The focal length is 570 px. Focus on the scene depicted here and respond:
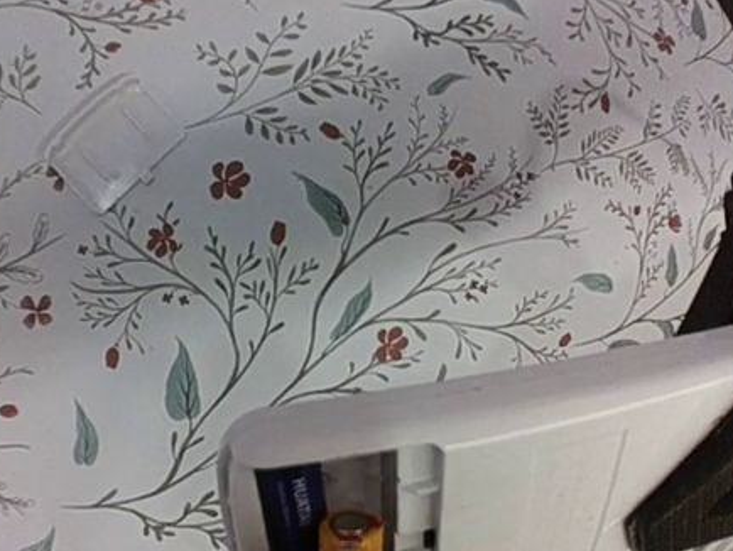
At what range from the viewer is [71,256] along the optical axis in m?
0.204

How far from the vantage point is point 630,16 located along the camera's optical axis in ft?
0.990

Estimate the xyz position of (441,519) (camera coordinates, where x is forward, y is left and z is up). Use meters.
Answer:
(0.087, -0.012, -0.039)

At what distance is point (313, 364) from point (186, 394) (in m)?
0.053

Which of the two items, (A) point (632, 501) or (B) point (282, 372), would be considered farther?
(B) point (282, 372)

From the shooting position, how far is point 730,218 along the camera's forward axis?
130 millimetres

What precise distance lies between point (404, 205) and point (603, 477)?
0.171 metres

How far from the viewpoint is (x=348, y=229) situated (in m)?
0.240

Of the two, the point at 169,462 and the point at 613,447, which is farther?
the point at 169,462

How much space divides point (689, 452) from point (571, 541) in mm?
29

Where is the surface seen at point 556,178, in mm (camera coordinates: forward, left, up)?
(275, -95, 49)

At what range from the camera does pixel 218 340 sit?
0.727ft

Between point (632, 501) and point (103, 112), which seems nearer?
point (632, 501)

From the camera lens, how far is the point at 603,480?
0.093 meters

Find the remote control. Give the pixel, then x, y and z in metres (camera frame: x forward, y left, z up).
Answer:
[539, 479], at (0.089, -0.029, -0.034)

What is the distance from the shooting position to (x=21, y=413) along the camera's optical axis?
195mm

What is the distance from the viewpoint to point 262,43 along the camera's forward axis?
23.2cm

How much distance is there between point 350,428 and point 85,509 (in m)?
0.178
